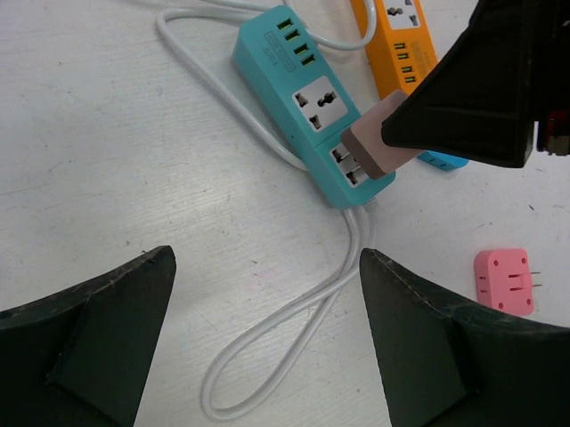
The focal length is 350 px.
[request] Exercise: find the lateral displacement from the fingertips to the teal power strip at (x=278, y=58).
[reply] Right 0.4 centimetres
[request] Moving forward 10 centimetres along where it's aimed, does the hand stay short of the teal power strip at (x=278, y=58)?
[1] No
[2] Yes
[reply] [2] Yes
